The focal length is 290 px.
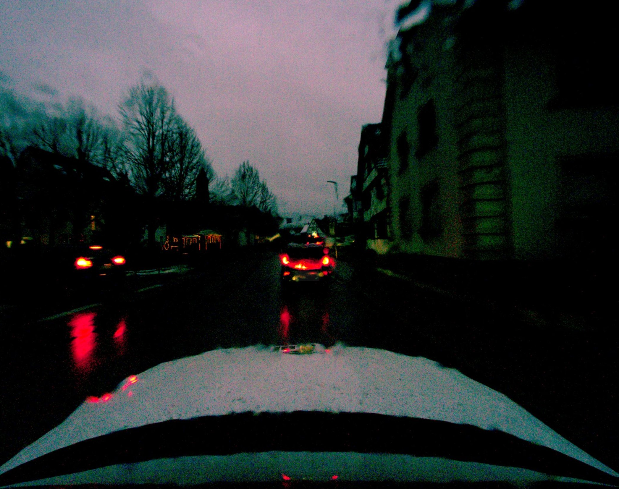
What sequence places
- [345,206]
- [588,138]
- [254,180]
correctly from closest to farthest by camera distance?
[588,138], [254,180], [345,206]

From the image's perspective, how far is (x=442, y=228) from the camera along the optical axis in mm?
8409

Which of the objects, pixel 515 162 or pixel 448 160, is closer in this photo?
pixel 515 162

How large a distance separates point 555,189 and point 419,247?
422 cm

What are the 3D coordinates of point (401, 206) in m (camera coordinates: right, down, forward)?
(3.85, -1.59, 12.38)

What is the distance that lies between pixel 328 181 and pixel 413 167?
13.5m

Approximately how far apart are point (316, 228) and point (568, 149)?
46871 millimetres

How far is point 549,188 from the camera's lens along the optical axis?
263 inches

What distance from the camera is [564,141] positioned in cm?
666

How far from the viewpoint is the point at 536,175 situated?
6679mm

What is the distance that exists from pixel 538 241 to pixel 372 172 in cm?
1289

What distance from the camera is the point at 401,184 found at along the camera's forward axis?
1213 centimetres

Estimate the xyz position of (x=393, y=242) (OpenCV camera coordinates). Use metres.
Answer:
(3.85, -0.08, 13.54)

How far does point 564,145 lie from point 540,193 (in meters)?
1.15

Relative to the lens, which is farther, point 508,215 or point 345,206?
point 345,206

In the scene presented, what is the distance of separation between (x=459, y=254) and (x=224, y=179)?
21474 mm

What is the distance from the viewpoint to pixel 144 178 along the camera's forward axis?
672 inches

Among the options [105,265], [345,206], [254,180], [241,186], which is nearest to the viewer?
[105,265]

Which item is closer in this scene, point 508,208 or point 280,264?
point 508,208

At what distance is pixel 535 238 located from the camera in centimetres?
668

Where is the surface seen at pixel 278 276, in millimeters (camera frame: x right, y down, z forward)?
(-946, 951, 8562)

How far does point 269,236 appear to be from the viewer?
62.1 meters

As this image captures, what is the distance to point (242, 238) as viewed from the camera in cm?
6613
